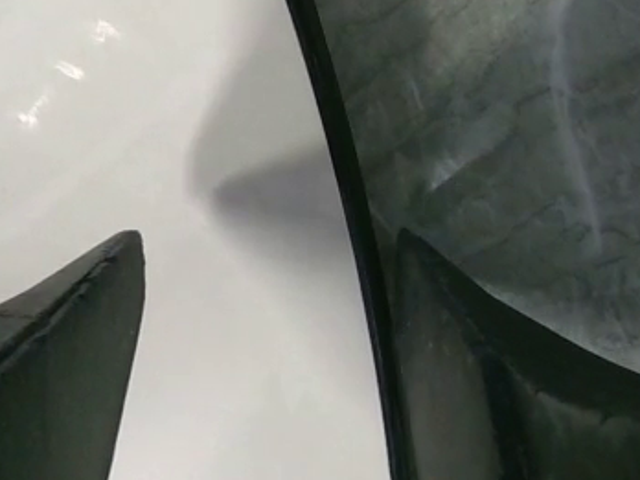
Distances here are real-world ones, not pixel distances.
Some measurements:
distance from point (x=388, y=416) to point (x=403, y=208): 0.05 metres.
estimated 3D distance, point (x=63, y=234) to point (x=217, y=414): 0.07 metres.
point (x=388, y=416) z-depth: 0.17 metres.
